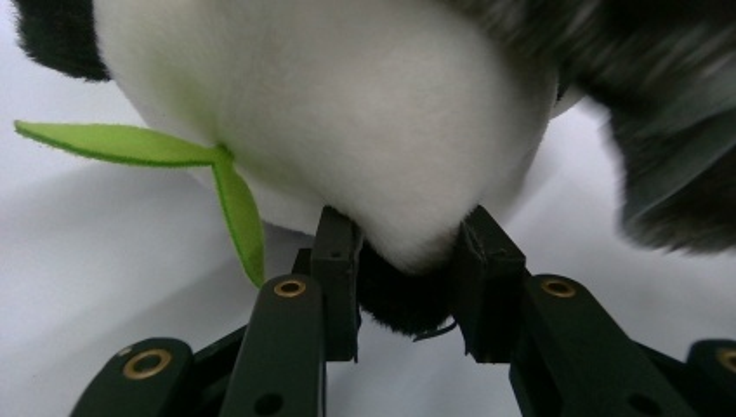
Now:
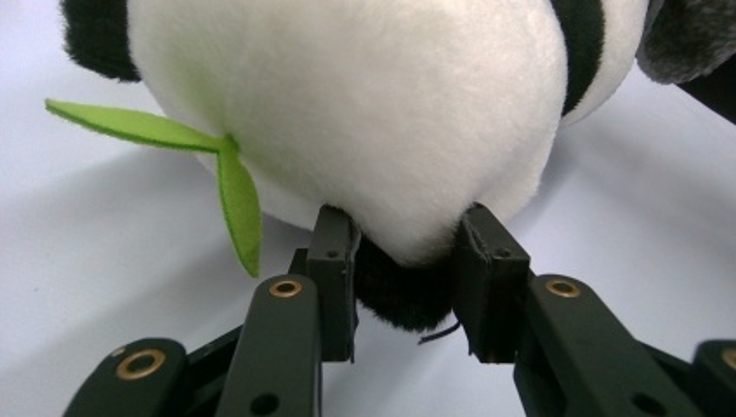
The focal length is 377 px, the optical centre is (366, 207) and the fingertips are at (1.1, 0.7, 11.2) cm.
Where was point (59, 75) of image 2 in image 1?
[13, 73]
